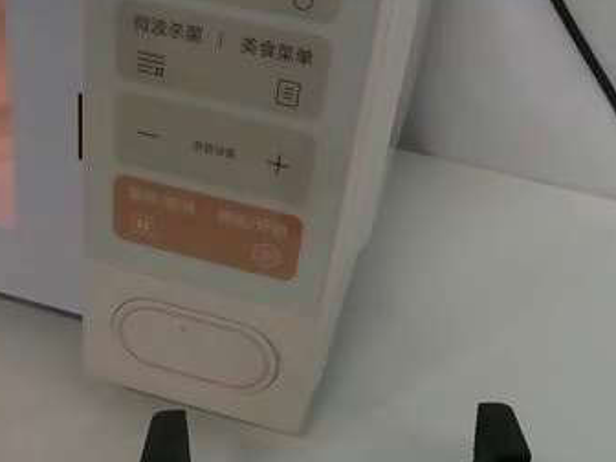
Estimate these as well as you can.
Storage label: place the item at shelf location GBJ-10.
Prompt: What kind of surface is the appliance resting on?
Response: A smooth white surface

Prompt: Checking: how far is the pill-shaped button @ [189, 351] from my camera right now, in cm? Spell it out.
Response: Twenty-five centimetres.

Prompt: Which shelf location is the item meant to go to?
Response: The item should go to shelf location GBJ-10.

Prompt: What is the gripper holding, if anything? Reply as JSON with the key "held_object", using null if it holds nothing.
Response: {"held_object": null}

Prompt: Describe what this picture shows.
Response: A close-up of a light-coloured appliance's control panel, with Chinese labels, an orange button section and a rounded button below it, standing on a white surface with two dark gripper tips at the bottom edge.

